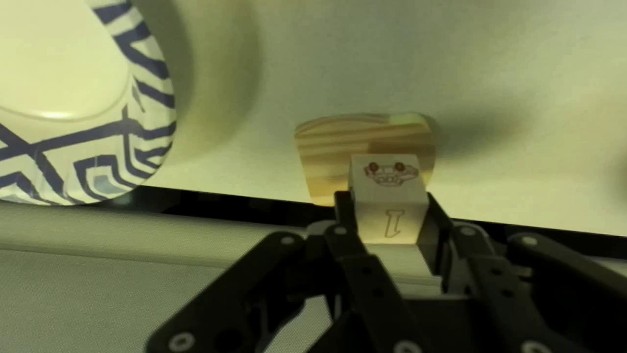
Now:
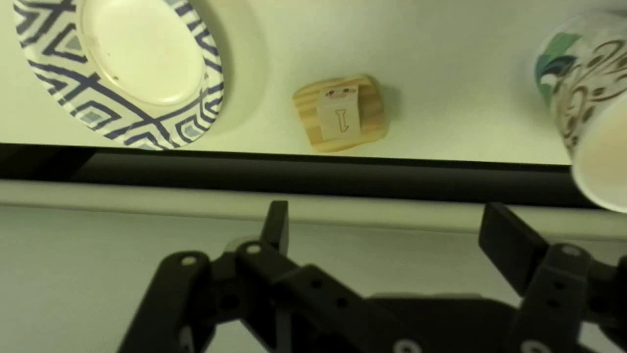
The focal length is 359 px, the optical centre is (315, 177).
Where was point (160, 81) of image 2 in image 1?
[39, 78]
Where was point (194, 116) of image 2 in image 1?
[112, 159]
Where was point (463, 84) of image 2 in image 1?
[563, 146]
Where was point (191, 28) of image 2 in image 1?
[106, 21]
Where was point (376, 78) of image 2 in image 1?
[438, 122]
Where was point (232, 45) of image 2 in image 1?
[192, 36]
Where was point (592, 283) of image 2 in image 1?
on the gripper
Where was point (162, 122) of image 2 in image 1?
[48, 154]
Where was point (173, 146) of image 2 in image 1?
[71, 202]
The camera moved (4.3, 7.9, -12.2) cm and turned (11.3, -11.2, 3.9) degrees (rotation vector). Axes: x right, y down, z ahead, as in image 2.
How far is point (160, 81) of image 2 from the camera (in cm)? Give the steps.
In image 1: (39, 78)
Lens distortion: small
Corrected for the turn = (39, 78) rotated by (-11.3, 11.2, -3.9) degrees = (140, 172)
Parallax in y = 172 - 81 = 91 px
Pixels from centre = 172 - 177 = -5 px
Depth = (focal length * move down - pixels from centre * move ahead) / parallax = (359 * 7.9 - (-5) * (-12.2)) / 91 = (2836.1 - 61) / 91 = 2775.1 / 91 = 30.5 cm
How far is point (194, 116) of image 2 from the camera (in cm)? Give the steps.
In image 1: (112, 159)
Lens distortion: small
Corrected for the turn = (112, 159) rotated by (-11.3, 11.2, -3.9) degrees = (196, 240)
Parallax in y = 240 - 116 = 124 px
Pixels from centre = 240 - 177 = 63 px
Depth = (focal length * move down - pixels from centre * move ahead) / parallax = (359 * 7.9 - 63 * (-12.2)) / 124 = (2836.1 - (-768.6)) / 124 = 3604.7 / 124 = 29.1 cm
